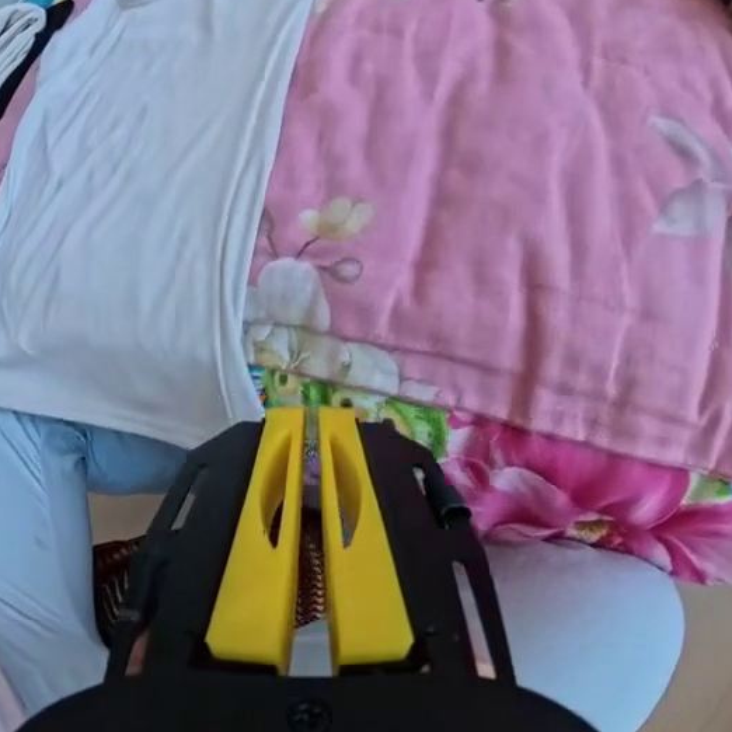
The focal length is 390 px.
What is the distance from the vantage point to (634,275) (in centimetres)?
17.9

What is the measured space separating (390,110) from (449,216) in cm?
9.0

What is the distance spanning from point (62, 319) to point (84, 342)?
4.2cm

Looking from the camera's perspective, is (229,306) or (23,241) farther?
(23,241)

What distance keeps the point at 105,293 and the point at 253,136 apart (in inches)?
6.90

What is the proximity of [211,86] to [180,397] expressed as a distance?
0.272m

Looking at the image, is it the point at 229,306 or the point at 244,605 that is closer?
the point at 244,605

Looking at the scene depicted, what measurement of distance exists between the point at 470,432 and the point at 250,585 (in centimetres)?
18.0

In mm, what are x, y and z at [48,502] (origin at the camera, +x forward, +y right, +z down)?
(343, -364, 151)

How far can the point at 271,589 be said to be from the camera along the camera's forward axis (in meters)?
0.062

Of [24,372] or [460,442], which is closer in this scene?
[460,442]

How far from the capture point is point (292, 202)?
0.777ft

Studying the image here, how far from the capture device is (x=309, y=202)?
234mm

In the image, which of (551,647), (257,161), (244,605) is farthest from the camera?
(257,161)

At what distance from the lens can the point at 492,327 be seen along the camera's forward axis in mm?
201

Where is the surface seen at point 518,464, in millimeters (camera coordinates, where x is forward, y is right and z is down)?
(210, 86, 53)

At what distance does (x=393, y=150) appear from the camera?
22.6 cm

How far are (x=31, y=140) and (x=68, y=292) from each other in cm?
32.2

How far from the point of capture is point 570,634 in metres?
0.187

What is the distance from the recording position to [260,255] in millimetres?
241

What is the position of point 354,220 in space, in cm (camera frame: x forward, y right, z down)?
(22.5, -0.6, -8.5)

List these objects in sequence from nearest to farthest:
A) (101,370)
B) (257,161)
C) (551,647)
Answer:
(551,647)
(257,161)
(101,370)

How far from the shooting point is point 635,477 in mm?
185
